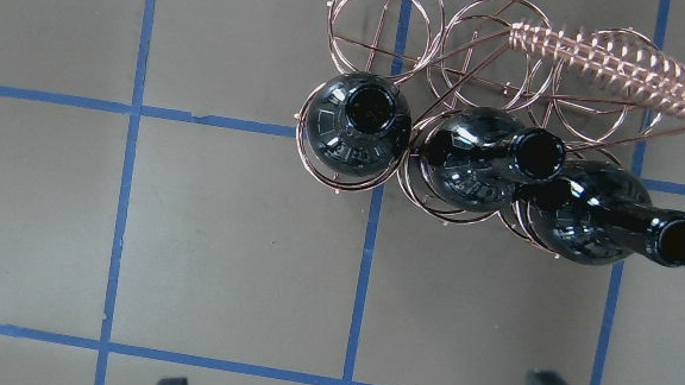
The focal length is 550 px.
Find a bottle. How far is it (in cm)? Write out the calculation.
Location: (481, 153)
Edges: (462, 110), (515, 195)
Apparent size = √((515 − 462)² + (195 − 110)²) = 100 px
True size ≈ 6.6 cm
Distance from the camera = focal length × true size ÷ apparent size = 550 × 6.6 ÷ 100 = 36.3 cm
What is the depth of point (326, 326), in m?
0.538
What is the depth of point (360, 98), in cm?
27.4
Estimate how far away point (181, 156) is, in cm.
53.5
